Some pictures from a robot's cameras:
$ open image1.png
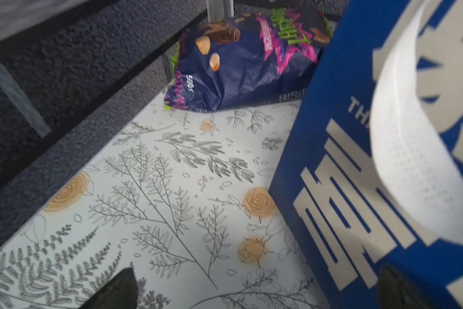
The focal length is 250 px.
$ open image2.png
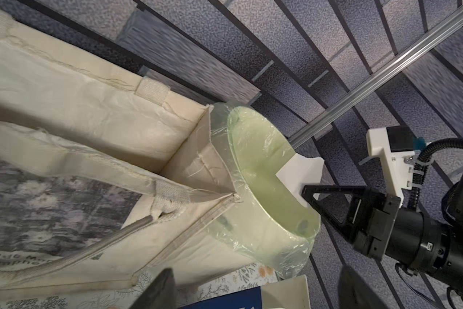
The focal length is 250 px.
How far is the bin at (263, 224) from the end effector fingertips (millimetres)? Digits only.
260

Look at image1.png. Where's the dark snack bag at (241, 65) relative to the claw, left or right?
left

